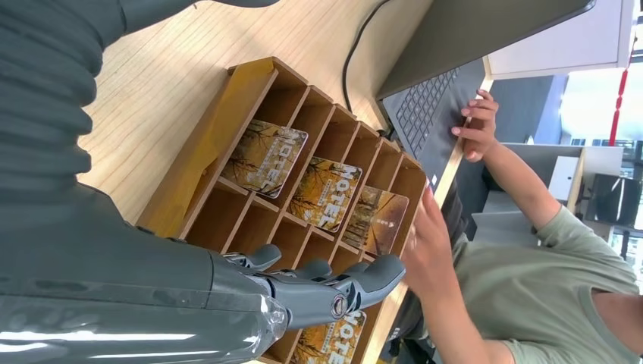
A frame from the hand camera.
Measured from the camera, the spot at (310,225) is 24.9 centimeters away.
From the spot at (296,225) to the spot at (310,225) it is 1.2 centimeters.
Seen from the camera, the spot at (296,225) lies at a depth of 25.5 centimeters.
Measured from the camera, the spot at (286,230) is 26.1 centimeters away.
